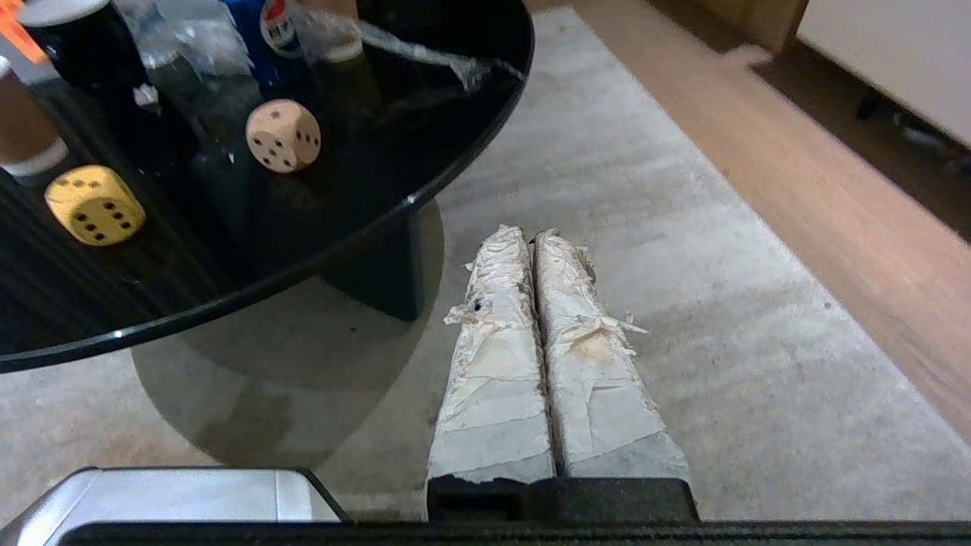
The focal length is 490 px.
How wide does the hand have to open to take the tan die located at [284, 135]? Roughly is fine. Use a full sentence.
For the tan die located at [284, 135], the width is 7 centimetres.
the depth at the yellow die located at [95, 205]? Roughly is fine. Use a full sentence.
The estimated depth of the yellow die located at [95, 205] from the camera is 40 centimetres.
Camera distance of the tan die located at [284, 135]? Roughly is fine. Use a full sentence.
The image puts the tan die located at [284, 135] at a depth of 44 centimetres.
